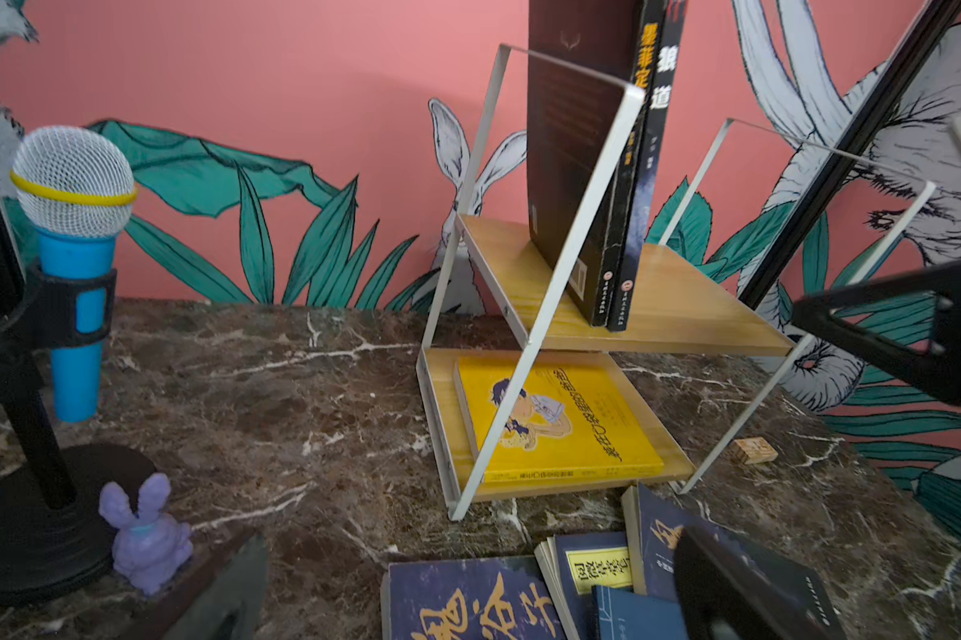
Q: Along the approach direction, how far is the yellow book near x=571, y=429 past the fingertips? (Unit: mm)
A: 291 mm
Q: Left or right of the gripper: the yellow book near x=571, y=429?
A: right
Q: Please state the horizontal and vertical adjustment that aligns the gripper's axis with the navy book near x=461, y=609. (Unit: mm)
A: left: 2 mm / down: 241 mm
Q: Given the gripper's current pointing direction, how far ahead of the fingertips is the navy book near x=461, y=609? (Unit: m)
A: 0.124 m
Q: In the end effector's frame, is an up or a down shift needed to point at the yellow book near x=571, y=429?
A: down
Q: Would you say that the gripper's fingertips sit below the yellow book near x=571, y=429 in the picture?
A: yes
